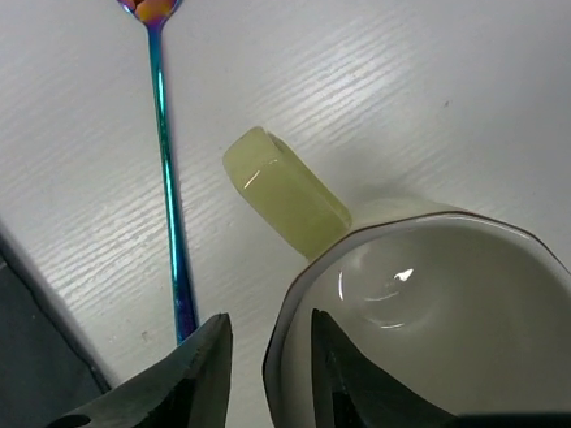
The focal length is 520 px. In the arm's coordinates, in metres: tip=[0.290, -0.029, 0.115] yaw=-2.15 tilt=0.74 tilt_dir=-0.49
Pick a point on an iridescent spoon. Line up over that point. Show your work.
Iridescent spoon: pixel (163, 137)
Spot straight below the gripper: (293, 271)
Offset right in the picture ≈ -0.058 m
Offset up in the picture ≈ 0.063 m
Picture right, in the arm's axes = (cos(yaw), sin(yaw)) = (cos(-2.15), sin(-2.15)) = (-0.547, -0.837)
Picture up, in the arm's axes = (-sin(yaw), cos(yaw)) = (0.837, -0.547)
Move = offset right · picture right + offset up · picture up = -0.058 · (-0.547, -0.837) + 0.063 · (0.837, -0.547) = (0.084, 0.014) m
Goal = tip + move = (0.290, -0.029) + (0.084, 0.014) = (0.374, -0.015) m
Length of the move = √(0.084² + 0.014²) = 0.085 m
Already lined up (within 0.02 m)? 0.085 ≥ 0.02, so no
